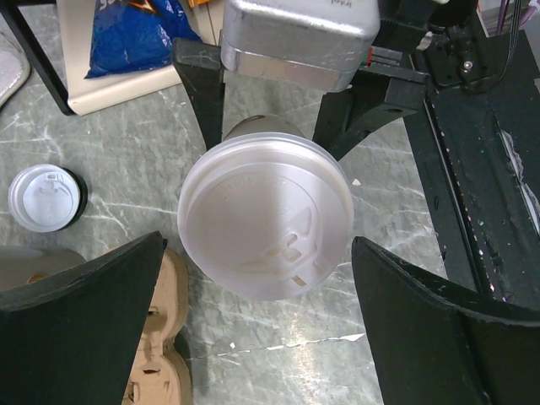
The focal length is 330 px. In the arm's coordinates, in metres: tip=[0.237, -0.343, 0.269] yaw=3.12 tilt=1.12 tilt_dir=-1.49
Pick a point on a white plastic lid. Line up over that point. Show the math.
White plastic lid: pixel (267, 213)
Going straight down, the gripper lands at: (262, 246)
Error right in the picture ≈ 0.005 m
Error up in the picture ≈ 0.014 m
Picture right, in the arm's axes = (cos(yaw), sin(yaw)) = (cos(3.12), sin(3.12)) = (-1.000, 0.022)
Picture up, in the arm's axes = (-sin(yaw), cos(yaw)) = (-0.022, -1.000)
Move = error right × picture right + error up × picture up = 0.005 × (-1.000, 0.022) + 0.014 × (-0.022, -1.000) = (-0.005, -0.014) m
Goal = tip + move = (0.237, -0.343) + (-0.005, -0.014) = (0.232, -0.357) m
Distance to move = √((-0.005)² + (-0.014)²) = 0.015 m
Lined up before the move (within 0.02 m)? 0.015 < 0.02, so yes
